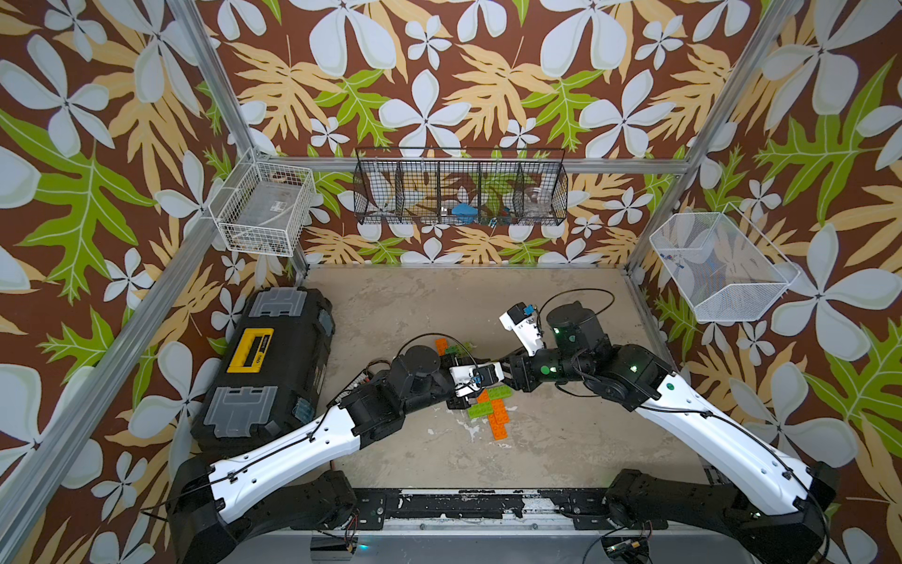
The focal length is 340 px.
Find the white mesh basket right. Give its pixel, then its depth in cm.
(711, 257), 89.4 cm
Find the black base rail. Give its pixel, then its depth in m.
(588, 508), 0.755 m
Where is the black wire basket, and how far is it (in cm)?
(509, 186), 98.8 cm
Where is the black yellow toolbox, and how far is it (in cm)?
(267, 387), 75.1 cm
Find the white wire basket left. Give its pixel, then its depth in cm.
(261, 208), 86.7 cm
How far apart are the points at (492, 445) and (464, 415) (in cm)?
10.1
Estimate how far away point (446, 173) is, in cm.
95.4
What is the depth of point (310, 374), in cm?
85.2
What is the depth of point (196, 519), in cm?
38.7
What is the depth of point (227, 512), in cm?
40.5
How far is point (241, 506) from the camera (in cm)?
41.9
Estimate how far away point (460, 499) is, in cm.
77.8
